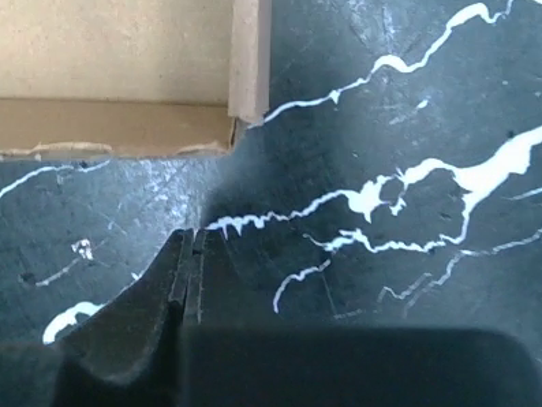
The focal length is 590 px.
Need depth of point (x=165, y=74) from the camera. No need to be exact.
about 16 cm
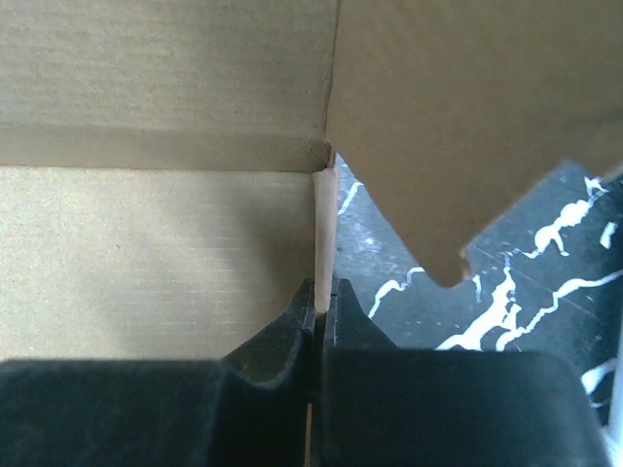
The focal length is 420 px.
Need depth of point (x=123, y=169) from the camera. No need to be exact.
about 17 cm
